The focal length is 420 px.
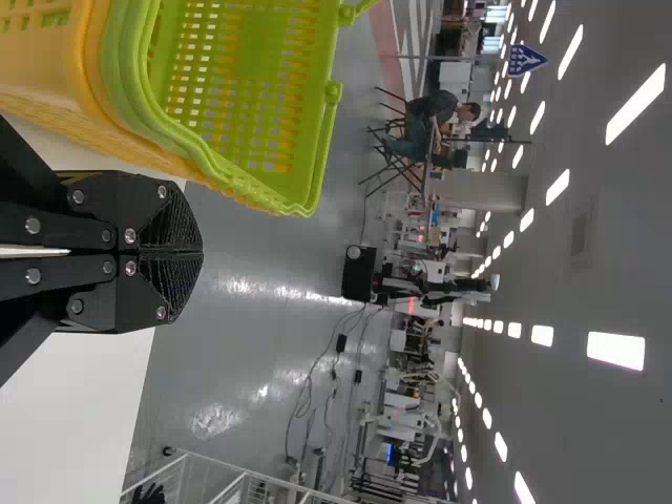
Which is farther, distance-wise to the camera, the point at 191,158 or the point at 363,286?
the point at 363,286

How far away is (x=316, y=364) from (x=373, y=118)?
114.54 inches

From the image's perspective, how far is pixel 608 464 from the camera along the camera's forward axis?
12.060ft

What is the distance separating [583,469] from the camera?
4.156 m

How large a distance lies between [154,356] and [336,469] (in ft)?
15.330

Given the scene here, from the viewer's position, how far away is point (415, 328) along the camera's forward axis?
872.2 cm

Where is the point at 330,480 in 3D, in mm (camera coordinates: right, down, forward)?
(-132, 2925, 5196)

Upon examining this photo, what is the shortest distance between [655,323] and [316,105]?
3853mm

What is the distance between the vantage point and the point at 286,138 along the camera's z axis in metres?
0.419

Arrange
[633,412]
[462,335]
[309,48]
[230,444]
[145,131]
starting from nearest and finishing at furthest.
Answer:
[145,131] < [309,48] < [230,444] < [633,412] < [462,335]

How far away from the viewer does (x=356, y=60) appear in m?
3.929

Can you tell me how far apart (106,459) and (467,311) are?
9.155 metres

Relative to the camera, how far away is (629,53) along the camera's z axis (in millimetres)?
4435

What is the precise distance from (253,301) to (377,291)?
2.392 meters

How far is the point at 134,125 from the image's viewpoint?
0.611 feet

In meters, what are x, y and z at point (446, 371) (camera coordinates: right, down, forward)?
(2.280, 2.622, 8.883)

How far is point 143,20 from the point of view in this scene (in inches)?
6.69

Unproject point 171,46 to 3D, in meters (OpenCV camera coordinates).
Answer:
(-0.182, -0.219, 0.441)

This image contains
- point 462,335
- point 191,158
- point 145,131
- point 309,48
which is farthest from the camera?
point 462,335

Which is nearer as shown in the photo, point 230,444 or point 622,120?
point 230,444

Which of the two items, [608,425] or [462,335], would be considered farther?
[462,335]

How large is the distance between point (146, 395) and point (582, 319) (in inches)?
185.31

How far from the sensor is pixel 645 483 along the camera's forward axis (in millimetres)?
3106
